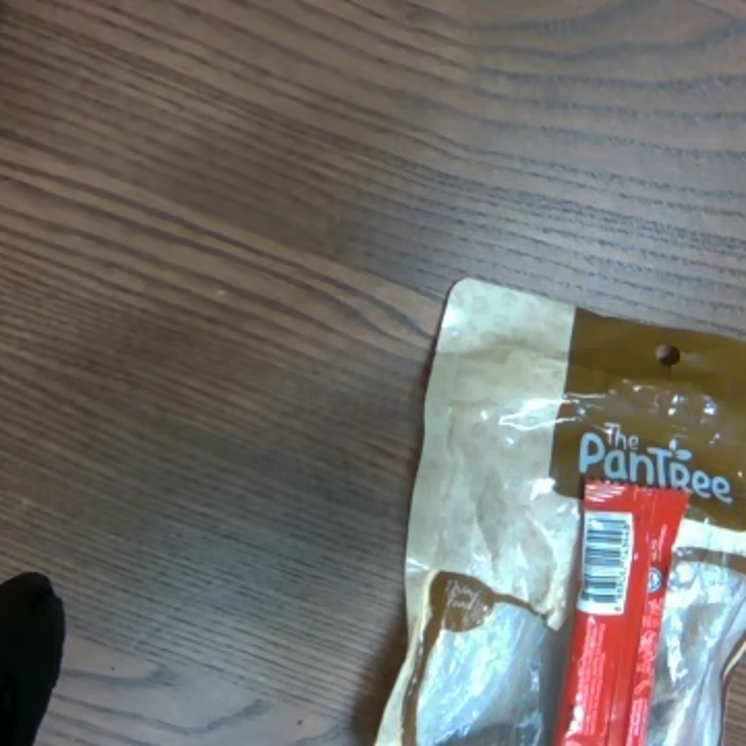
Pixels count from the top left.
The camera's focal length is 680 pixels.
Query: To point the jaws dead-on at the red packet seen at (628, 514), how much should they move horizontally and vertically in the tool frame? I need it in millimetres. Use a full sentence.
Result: It's 71 mm right and 61 mm down in the gripper's frame.
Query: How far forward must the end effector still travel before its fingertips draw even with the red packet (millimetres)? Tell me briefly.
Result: About 101 mm.
